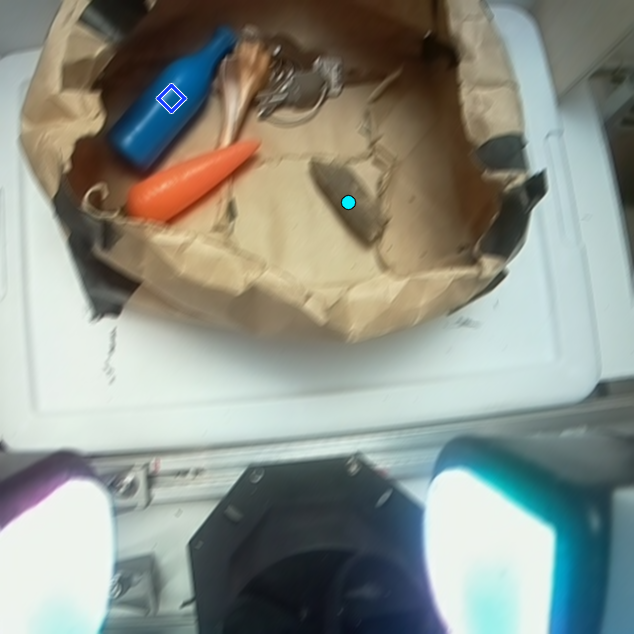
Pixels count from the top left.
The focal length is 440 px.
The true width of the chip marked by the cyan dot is 2.5 cm.
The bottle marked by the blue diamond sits 28.6 cm from the camera.
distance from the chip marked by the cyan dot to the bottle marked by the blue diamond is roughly 13.7 cm
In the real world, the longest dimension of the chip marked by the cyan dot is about 6.6 cm.
